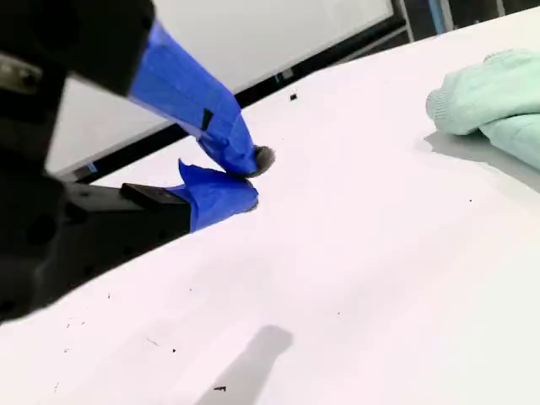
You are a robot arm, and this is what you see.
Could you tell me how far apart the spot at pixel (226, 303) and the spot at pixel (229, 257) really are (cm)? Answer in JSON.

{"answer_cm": 4.3}

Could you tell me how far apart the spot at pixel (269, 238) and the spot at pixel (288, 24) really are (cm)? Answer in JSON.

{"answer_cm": 89.5}

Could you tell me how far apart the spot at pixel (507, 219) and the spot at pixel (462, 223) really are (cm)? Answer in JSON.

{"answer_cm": 1.5}

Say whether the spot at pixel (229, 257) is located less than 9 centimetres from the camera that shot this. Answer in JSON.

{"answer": false}

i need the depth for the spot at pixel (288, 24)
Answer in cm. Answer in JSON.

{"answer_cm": 94.1}

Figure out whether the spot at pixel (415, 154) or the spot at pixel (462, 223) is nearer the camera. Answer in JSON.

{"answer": "spot at pixel (462, 223)"}

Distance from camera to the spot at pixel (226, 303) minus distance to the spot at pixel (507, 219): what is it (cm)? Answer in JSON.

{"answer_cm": 2.9}

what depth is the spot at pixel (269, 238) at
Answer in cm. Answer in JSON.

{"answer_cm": 20.3}

